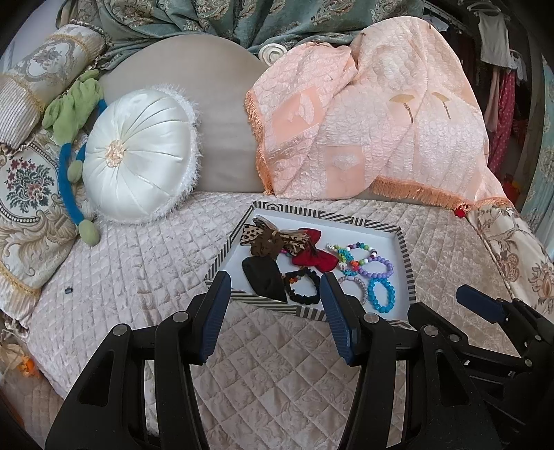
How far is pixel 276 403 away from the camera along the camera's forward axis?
0.193 meters

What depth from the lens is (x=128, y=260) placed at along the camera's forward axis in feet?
1.224

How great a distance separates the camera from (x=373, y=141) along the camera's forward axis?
450 mm

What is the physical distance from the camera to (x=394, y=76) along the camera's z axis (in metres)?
0.437

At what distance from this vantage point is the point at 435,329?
0.204 feet

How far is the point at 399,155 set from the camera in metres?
0.454

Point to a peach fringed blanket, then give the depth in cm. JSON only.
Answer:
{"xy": [370, 121], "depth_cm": 44.5}

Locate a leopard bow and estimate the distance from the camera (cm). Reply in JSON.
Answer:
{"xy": [273, 238], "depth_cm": 39.7}

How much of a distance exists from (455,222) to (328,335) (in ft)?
1.806

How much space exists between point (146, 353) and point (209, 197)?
56.1 centimetres

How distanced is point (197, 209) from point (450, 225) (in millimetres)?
703

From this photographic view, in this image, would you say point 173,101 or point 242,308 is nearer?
point 242,308

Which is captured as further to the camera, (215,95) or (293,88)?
(215,95)

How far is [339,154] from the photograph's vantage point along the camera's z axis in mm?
489

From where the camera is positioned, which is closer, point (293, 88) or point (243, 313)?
point (243, 313)

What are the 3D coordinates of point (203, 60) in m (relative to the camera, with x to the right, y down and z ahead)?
(-0.196, -0.466, 0.438)

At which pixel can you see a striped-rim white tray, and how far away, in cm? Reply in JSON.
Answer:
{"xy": [364, 223], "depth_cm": 42.4}

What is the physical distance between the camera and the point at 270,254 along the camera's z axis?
14.49 inches

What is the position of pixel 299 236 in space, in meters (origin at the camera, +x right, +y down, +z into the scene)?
(0.046, 0.018, 0.382)

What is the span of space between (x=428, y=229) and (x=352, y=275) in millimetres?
291

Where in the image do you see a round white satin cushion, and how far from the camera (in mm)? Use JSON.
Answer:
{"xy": [138, 155], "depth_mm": 411}
